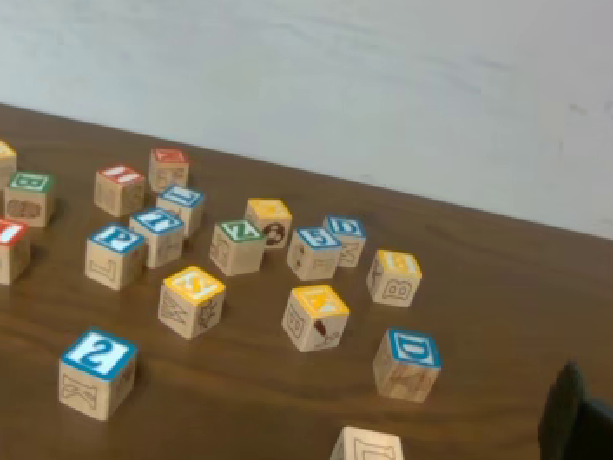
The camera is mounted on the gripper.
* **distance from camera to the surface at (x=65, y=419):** 0.276 m
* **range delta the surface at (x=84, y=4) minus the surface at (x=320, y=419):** 0.210 m
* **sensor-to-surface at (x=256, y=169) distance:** 0.592 m
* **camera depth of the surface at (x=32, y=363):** 0.301 m
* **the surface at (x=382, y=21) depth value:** 0.552 m
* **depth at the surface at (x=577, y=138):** 0.613 m
